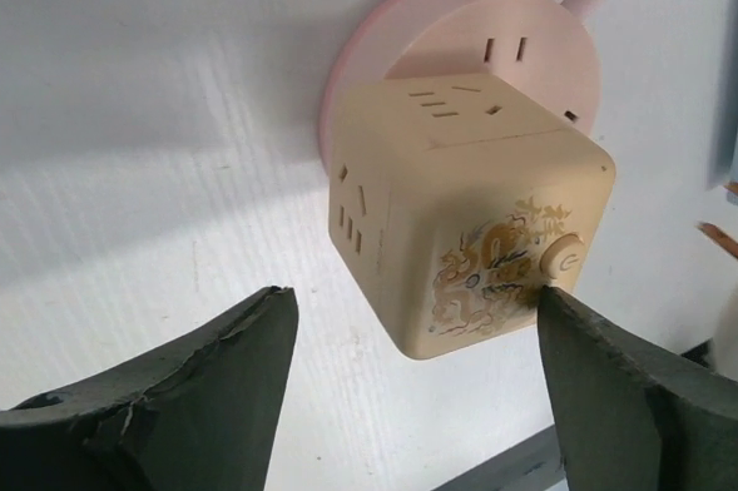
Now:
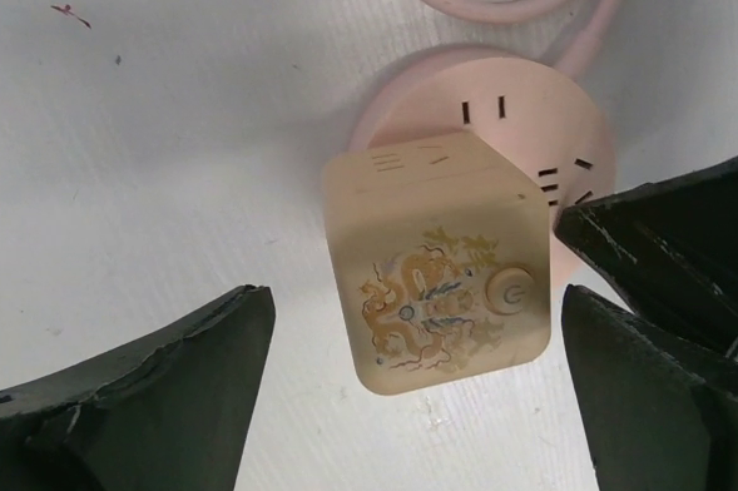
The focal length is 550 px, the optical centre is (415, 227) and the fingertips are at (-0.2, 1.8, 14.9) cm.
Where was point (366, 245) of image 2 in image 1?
[460, 213]
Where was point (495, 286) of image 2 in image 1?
[553, 253]
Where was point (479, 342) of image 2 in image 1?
[520, 305]
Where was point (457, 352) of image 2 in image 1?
[500, 315]
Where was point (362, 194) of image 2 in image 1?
[441, 150]
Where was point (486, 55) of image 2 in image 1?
out of view
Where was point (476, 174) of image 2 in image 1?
[551, 136]
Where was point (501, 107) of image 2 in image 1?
[520, 48]
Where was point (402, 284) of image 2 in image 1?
[479, 253]
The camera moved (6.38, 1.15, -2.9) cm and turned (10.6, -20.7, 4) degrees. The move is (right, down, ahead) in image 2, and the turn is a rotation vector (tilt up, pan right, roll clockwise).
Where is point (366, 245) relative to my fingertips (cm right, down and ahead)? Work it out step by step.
Same point in image 1: (460, 213)
Lens distortion: small
Corrected for the turn = (460, 213) rotated by (-10.6, 20.7, -4) degrees = (681, 309)
Disparity in x = 681 − 366 = 315 px
Pixels from centre = 681 − 415 = 266 px
Depth = (focal length × move right − pixels from centre × move ahead) ÷ disparity = (550 × 6.38 − 266 × (-2.9)) ÷ 315 = (3509 − (-771.4)) ÷ 315 = 4280.4 ÷ 315 = 13.6 cm
Right of the camera = (x − centre x) × depth ÷ focal length = (366 − 415) × 13.6 ÷ 550 = -1.2 cm
Down from the camera = (y − centre y) × depth ÷ focal length = (245 − 227) × 13.6 ÷ 550 = 0.4 cm
From the fingertips = (right, down, depth) − fingertips = (-1.2, 0.4, 13.6) − (-0.2, 1.8, 14.9) = (-1.0, -1.4, -1.3) cm
Would the fingertips close on that exact spot? no
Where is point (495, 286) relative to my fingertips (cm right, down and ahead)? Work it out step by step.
Same point in image 1: (553, 253)
Lens distortion: small
Corrected for the turn = (553, 253) rotated by (-10.6, 20.7, -4) degrees = (811, 353)
Disparity in x = 811 − 495 = 316 px
Pixels from centre = 811 − 415 = 396 px
Depth = (focal length × move right − pixels from centre × move ahead) ÷ disparity = (550 × 6.38 − 396 × (-2.9)) ÷ 316 = (3509 − (-1148.4)) ÷ 316 = 4657.4 ÷ 316 = 14.7 cm
Right of the camera = (x − centre x) × depth ÷ focal length = (495 − 415) × 14.7 ÷ 550 = 2.1 cm
Down from the camera = (y − centre y) × depth ÷ focal length = (286 − 227) × 14.7 ÷ 550 = 1.6 cm
From the fingertips = (right, down, depth) − fingertips = (2.1, 1.6, 14.7) − (-0.2, 1.8, 14.9) = (2.3, -0.2, -0.2) cm
Would the fingertips close on that exact spot? maybe
